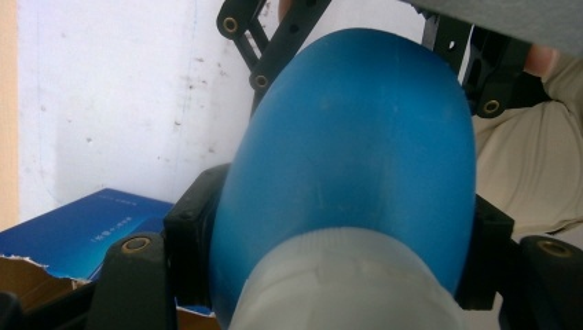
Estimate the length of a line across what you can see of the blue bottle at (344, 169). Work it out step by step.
True span ≈ 6.5 cm
Edge pixels: (225, 188), (473, 149)
Apparent span = √((473 - 225)² + (188 - 149)²) = 251 px
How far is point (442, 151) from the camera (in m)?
0.07
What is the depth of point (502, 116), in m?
0.47
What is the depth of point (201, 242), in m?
0.08
